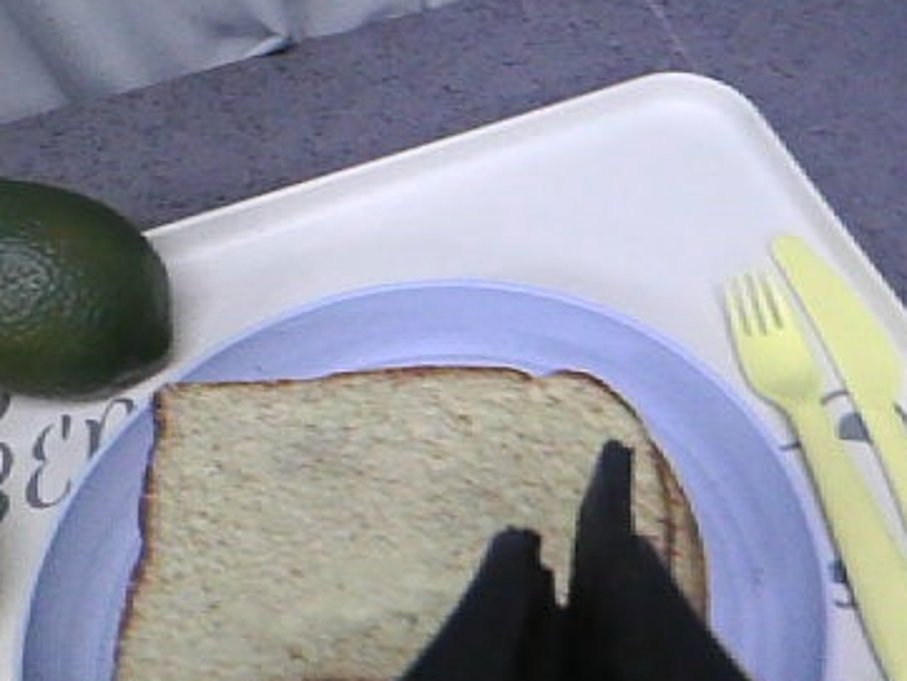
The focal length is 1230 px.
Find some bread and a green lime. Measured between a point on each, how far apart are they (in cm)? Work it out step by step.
Bread: pixel (322, 511), depth: about 32.5 cm
Green lime: pixel (21, 285), depth: about 36.3 cm
Difference across the image: about 11.4 cm
Depth difference = 36.3 - 32.5 = 3.8 cm
Distance = sqrt(difference across the image^2 + depth difference^2) = sqrt(11.4^2 + 3.8^2) = 12.0 cm
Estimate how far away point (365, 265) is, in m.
0.448
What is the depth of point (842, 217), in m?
0.484
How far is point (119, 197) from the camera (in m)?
0.463
